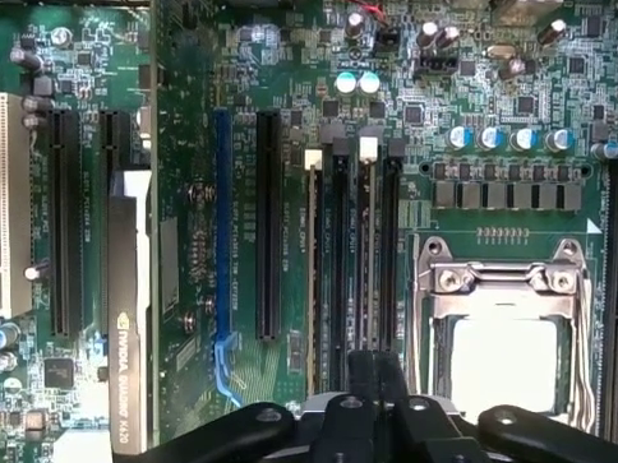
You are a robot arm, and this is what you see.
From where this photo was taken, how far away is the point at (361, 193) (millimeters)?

199 mm

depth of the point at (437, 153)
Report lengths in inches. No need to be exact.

8 in

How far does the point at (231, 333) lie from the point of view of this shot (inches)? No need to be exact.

8 in

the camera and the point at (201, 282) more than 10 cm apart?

yes

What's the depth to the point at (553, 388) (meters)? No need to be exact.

0.20 m

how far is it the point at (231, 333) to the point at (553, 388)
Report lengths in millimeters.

133 mm

